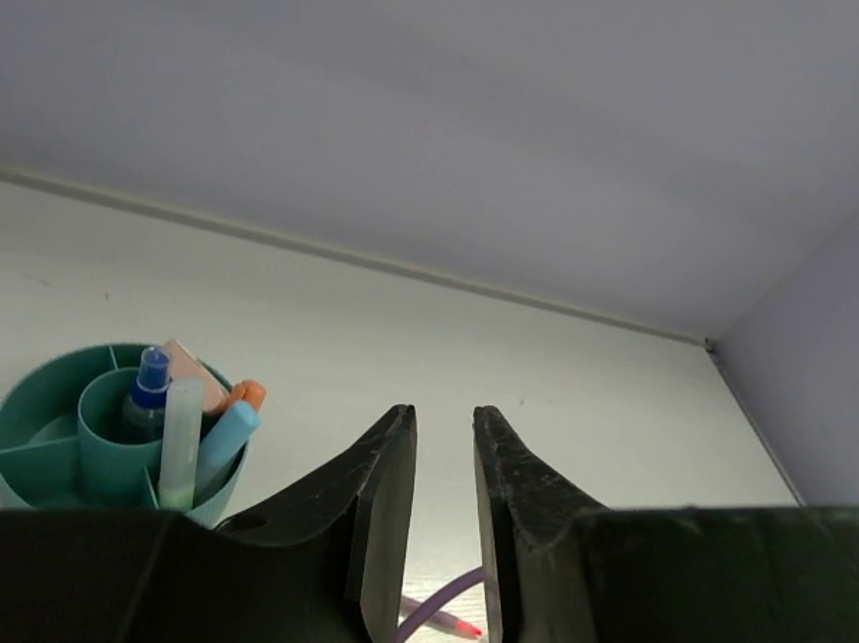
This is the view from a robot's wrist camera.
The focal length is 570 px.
Forward distance along the gripper's axis, fingertips to the blue marker located at [238, 423]?
a) 11 centimeters
b) 18 centimeters

a

Measure the sideways offset of the blue marker located at [238, 423] from the jaws.
a) 14 centimeters left
b) 14 centimeters right

a

